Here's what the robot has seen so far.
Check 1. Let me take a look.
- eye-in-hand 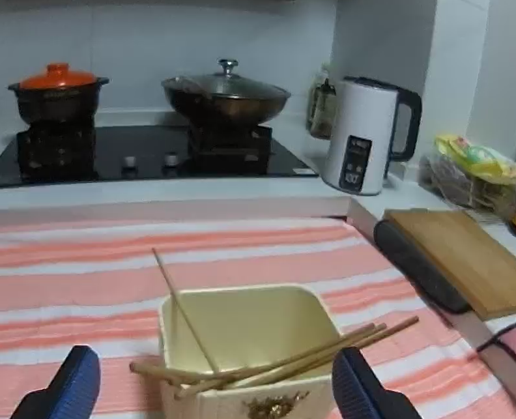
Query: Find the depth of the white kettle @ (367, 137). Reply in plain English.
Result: The white kettle @ (367, 137) sits 811 millimetres from the camera.
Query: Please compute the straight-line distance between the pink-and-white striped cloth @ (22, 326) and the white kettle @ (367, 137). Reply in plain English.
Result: The pink-and-white striped cloth @ (22, 326) and the white kettle @ (367, 137) are 715 millimetres apart.
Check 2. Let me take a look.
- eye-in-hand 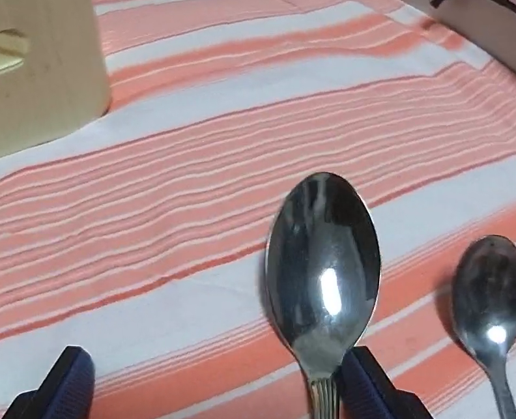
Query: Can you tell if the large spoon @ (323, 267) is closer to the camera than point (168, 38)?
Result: yes
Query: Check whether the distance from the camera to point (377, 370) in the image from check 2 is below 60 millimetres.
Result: no
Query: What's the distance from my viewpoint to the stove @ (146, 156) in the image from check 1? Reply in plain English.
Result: The stove @ (146, 156) in the image from check 1 has a depth from the camera of 909 millimetres.
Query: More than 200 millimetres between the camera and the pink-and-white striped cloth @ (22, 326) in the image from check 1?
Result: yes
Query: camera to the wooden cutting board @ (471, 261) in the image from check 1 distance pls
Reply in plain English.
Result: The distance between the lens and the wooden cutting board @ (471, 261) in the image from check 1 is 620 millimetres.
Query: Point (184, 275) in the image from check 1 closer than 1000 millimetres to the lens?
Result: yes
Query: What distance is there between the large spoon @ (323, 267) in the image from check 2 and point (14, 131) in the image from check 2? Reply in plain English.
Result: Measured point to point, the large spoon @ (323, 267) in the image from check 2 and point (14, 131) in the image from check 2 are 158 millimetres apart.
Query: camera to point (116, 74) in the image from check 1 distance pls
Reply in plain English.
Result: Point (116, 74) in the image from check 1 sits 1124 millimetres from the camera.
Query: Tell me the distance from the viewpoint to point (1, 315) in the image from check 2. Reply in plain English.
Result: Along the camera's viewing axis, point (1, 315) in the image from check 2 is 118 millimetres out.
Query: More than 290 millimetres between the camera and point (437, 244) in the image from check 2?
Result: no
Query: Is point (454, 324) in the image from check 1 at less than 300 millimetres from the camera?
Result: no
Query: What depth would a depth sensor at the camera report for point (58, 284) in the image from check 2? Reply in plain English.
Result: The distance between the camera and point (58, 284) in the image from check 2 comes out to 129 millimetres.
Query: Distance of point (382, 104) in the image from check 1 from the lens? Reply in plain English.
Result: The distance between the lens and point (382, 104) in the image from check 1 is 787 millimetres.
